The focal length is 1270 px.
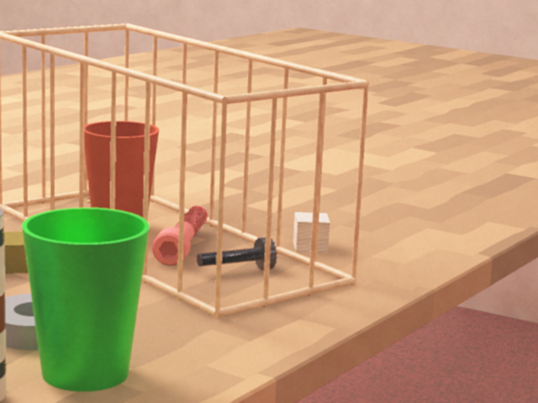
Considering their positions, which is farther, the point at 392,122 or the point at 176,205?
the point at 392,122

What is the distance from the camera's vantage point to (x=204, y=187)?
138.0 cm

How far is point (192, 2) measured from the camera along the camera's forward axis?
146.22 inches

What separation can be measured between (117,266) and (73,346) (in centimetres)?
6.4

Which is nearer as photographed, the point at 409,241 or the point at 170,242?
the point at 170,242

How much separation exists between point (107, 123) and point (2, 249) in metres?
0.43

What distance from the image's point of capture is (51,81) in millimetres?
1145

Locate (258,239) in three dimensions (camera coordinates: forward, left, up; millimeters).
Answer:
(1119, 9, -34)

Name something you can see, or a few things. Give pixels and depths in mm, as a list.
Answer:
- bolt (242, 255): 1106 mm
- block (304, 232): 1168 mm

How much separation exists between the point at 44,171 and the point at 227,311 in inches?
14.16

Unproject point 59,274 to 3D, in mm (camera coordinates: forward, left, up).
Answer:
(826, 137, -47)

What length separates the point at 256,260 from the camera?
1126 millimetres

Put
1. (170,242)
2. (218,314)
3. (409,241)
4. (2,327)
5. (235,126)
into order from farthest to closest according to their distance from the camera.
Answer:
(235,126) > (409,241) > (170,242) > (218,314) > (2,327)

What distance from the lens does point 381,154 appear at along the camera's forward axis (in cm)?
157.0

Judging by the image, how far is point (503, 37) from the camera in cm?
328.9

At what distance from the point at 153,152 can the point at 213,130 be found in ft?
0.21

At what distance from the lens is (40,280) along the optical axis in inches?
32.91

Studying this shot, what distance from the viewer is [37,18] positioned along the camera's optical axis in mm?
3997
